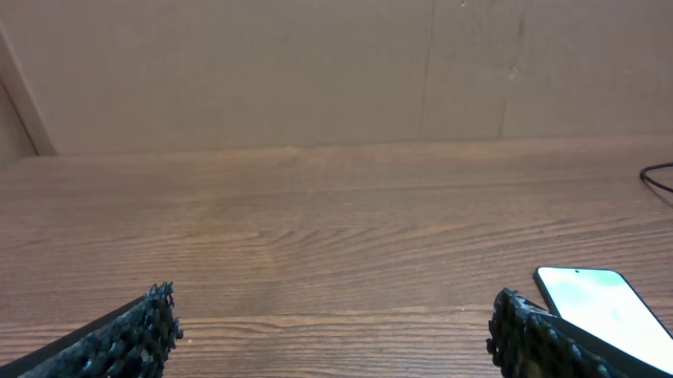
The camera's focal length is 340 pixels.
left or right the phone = right
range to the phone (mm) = 294
